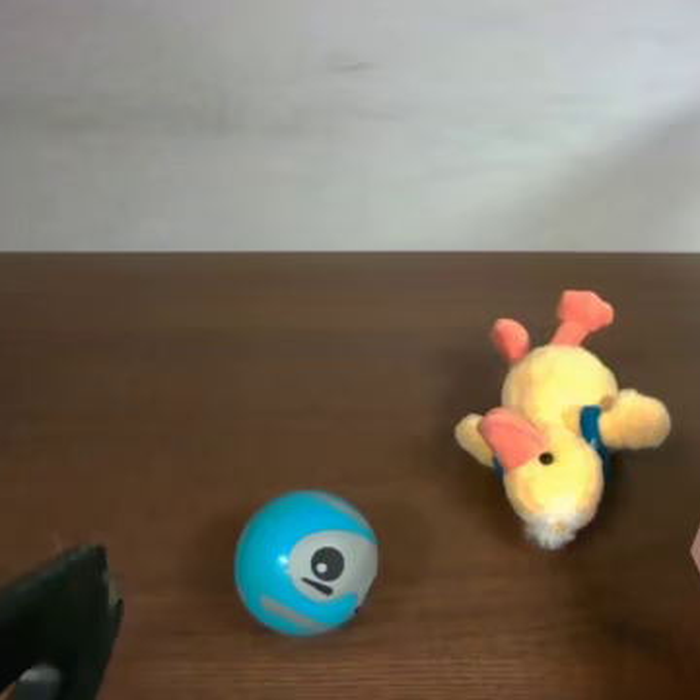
Suppose the camera were aimed squarely at the yellow plush duck. Which way, right or left, should it pan to center the blue ball?
left

Is the yellow plush duck's pixel x-coordinate less than half the image width?
no

If a loop walks image rows from top to bottom, which of the yellow plush duck or the blue ball does it hit last?
the blue ball

If y grows downward from the top of the photo, does the blue ball have a smaller y than the yellow plush duck?
no

